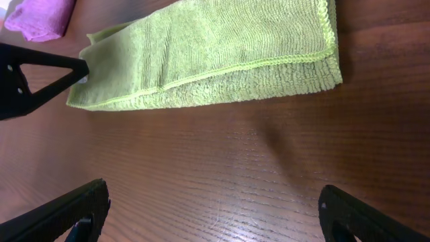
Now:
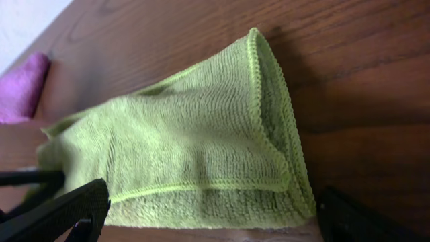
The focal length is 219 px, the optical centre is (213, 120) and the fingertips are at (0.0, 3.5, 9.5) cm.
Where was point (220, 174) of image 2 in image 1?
[275, 53]
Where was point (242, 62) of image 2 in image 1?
out of view
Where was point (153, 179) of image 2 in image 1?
[210, 67]
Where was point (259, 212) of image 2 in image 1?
[301, 78]
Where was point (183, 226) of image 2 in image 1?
[233, 98]
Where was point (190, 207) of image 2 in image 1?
[243, 82]
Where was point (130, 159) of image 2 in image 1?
[186, 54]
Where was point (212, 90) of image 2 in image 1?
out of view
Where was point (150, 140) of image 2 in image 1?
[208, 36]
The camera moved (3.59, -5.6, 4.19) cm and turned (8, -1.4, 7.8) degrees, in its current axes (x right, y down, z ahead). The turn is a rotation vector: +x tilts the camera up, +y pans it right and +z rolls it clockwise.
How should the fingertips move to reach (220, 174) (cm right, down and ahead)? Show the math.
Match in image 1: (275, 53)
Lens distortion: small
Corrected for the turn = (275, 53) rotated by (-8, 1.4, -7.8) degrees = (271, 77)
Parallax in y = 77 − 174 = -97 px
Pixels from centre = 77 − 120 = -43 px
Depth = (focal length × move down − pixels from centre × move ahead) ÷ parallax = (219 × (-5.6) − (-43) × 4.19) ÷ (-97) = (-1226.4 − (-180.17)) ÷ (-97) = -1046.23 ÷ (-97) = 10.8 cm
Right of the camera = (x − centre x) × depth ÷ focal length = (220 − 213) × 10.8 ÷ 219 = 0.3 cm
Down from the camera = (y − centre y) × depth ÷ focal length = (174 − 120) × 10.8 ÷ 219 = 2.7 cm
Offset = (right, down, depth) − fingertips = (0.3, 2.7, 10.8) − (0.0, 3.5, 9.5) = (0.3, -0.8, 1.3) cm
Between the fingers? no
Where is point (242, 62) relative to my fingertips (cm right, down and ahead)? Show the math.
Match in image 1: out of view, so can't triangulate
Depth ≈ 10.4 cm
Right of the camera = (x − centre x) × depth ÷ focal length = (242 − 213) × 10.4 ÷ 219 = 1.4 cm
Down from the camera = (y − centre y) × depth ÷ focal length = (62 − 120) × 10.4 ÷ 219 = -2.8 cm
Offset = (right, down, depth) − fingertips = (1.4, -2.8, 10.4) − (0.0, 3.5, 9.5) = (1.4, -6.3, 0.9) cm
Between the fingers? no
